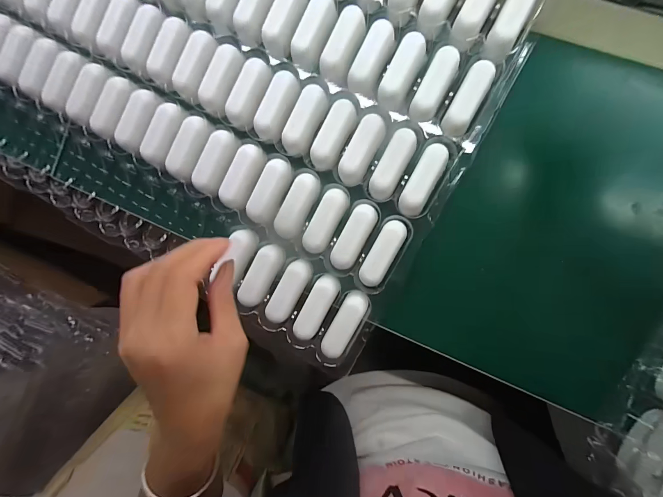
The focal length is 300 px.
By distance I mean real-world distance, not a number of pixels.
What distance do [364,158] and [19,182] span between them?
0.350 metres

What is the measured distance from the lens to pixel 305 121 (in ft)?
0.885

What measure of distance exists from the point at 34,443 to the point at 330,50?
0.886 m

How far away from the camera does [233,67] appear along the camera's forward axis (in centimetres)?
28.5

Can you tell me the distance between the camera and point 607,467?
24.5cm

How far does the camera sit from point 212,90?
0.937 feet

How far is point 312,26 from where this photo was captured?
0.269 metres

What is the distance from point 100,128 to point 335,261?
10.63 inches

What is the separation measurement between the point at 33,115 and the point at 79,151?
67mm

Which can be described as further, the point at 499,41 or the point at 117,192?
the point at 117,192

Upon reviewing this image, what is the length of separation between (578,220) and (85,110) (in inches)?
21.19

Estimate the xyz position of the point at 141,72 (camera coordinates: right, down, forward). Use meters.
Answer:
(-0.187, -0.174, 0.295)

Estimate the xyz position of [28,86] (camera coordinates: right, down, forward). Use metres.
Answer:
(-0.307, -0.165, 0.305)

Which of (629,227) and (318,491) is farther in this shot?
(629,227)

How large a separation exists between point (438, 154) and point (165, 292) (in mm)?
228

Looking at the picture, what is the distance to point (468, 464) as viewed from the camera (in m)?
0.271

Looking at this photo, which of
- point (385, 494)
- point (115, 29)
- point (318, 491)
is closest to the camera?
point (385, 494)

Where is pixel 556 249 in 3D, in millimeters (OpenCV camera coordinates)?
(265, 1, 353)

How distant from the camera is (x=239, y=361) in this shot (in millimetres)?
213

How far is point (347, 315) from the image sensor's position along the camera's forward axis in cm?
27.2

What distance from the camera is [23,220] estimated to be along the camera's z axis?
2.206 ft

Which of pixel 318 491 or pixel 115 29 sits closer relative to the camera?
pixel 318 491

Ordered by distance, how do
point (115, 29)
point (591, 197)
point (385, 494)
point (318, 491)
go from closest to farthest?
1. point (385, 494)
2. point (318, 491)
3. point (115, 29)
4. point (591, 197)
